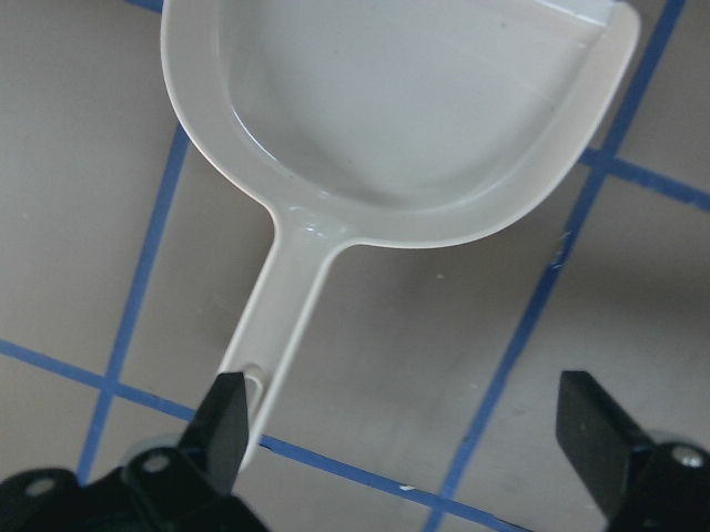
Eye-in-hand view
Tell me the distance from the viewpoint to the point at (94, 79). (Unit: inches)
12.1 inches
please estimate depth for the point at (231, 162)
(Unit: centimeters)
29.2 centimeters
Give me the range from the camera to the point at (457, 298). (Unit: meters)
0.325 meters
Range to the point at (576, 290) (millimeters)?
322 millimeters
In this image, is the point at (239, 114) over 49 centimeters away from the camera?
No
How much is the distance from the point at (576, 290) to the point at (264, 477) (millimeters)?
239 millimeters
